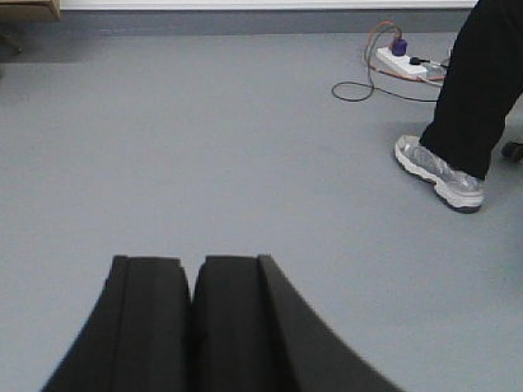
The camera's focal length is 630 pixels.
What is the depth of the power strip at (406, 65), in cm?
230.2
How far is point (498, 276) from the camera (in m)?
1.420
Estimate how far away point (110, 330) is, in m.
0.100
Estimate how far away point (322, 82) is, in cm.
220.9
